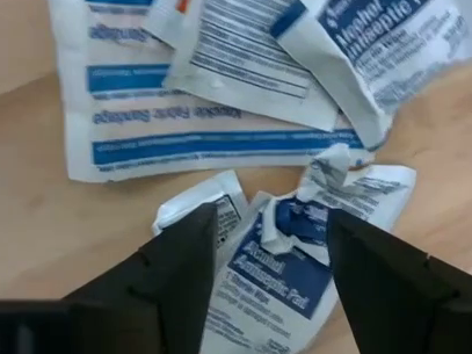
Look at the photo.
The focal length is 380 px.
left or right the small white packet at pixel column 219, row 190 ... left
